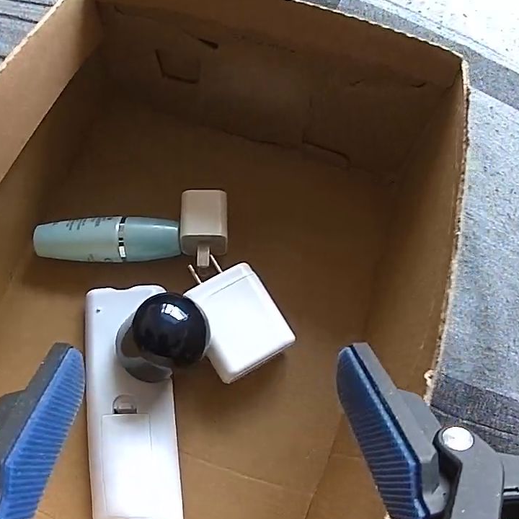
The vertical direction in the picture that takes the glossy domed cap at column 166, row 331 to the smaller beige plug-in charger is up.
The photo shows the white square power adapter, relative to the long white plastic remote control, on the right.
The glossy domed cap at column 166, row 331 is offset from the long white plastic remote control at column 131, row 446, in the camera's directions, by 20 mm right, 62 mm up and 6 mm back.
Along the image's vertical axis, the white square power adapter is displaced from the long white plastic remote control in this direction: up.
